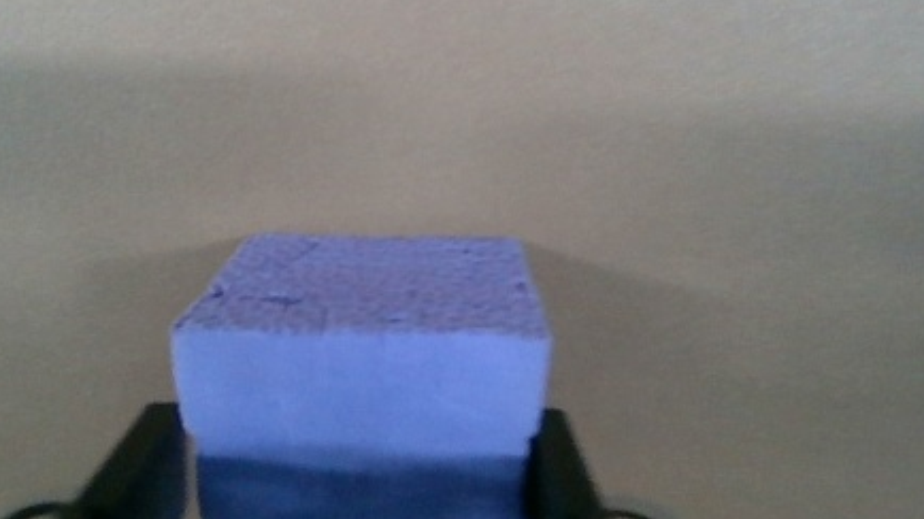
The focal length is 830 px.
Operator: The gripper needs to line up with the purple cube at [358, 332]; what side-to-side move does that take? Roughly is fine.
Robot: 3 mm to the right
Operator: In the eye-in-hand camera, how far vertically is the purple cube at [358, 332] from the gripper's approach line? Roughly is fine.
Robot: 37 mm up
